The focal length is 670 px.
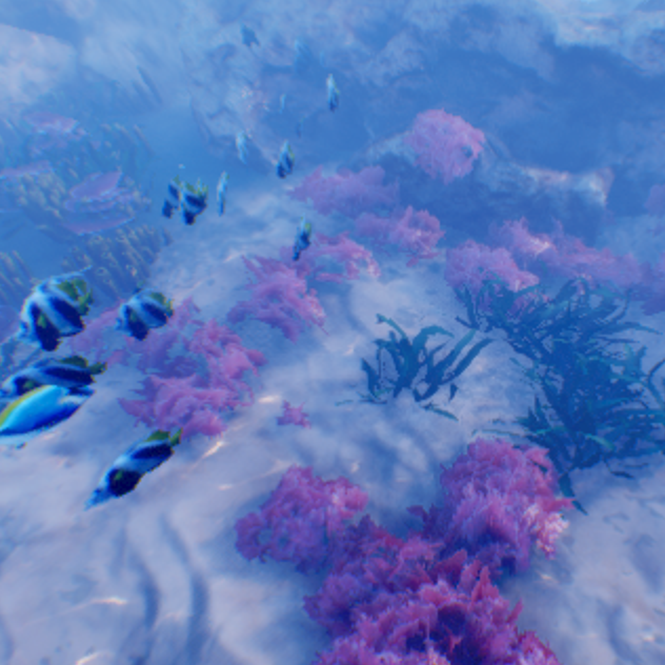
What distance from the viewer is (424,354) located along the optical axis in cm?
932

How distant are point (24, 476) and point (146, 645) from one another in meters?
2.87

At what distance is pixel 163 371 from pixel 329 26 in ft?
26.9

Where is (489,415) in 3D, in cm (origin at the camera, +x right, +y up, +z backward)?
(205, -106, -842)

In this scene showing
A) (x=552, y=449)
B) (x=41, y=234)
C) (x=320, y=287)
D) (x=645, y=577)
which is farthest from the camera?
(x=41, y=234)

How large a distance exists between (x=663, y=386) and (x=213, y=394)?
5876mm

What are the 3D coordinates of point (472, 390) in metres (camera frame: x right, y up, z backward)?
(1.93, -0.78, -8.88)

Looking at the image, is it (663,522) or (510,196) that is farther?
(510,196)

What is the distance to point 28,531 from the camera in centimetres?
769

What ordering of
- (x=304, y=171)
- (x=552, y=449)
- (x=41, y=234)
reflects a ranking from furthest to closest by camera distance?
(x=304, y=171)
(x=41, y=234)
(x=552, y=449)

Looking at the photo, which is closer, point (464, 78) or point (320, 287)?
point (320, 287)

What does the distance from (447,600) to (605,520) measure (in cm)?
224

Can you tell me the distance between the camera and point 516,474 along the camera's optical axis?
7044mm

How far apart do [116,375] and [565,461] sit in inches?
237

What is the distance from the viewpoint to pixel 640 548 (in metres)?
6.42

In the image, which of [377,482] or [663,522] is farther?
[377,482]

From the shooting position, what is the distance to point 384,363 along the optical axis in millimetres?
8762

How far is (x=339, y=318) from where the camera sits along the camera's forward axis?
1009 cm

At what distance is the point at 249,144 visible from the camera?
42.9 ft

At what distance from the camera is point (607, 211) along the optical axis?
1193 cm

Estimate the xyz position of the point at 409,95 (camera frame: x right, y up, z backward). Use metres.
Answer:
(1.56, 4.58, -12.90)

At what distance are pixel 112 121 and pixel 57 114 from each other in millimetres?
983

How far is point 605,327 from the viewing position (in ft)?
30.8
